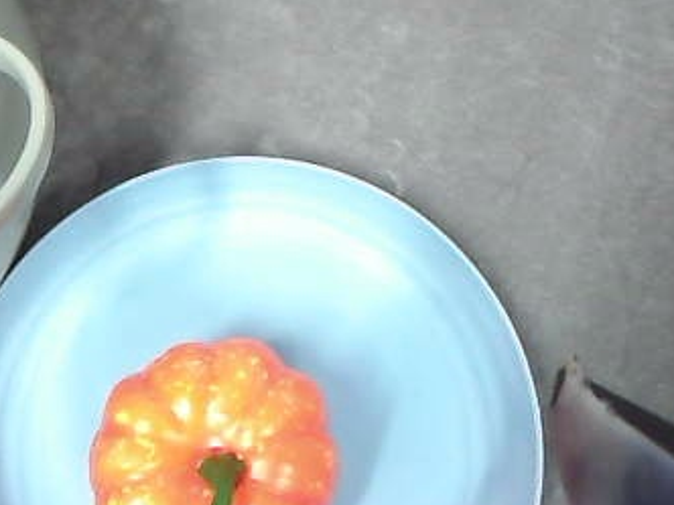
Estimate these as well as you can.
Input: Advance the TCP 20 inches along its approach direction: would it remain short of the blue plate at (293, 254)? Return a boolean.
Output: False
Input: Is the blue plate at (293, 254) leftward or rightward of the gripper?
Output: Right
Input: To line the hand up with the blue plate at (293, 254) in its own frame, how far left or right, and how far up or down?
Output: Right by 0.9 inches and down by 2.7 inches
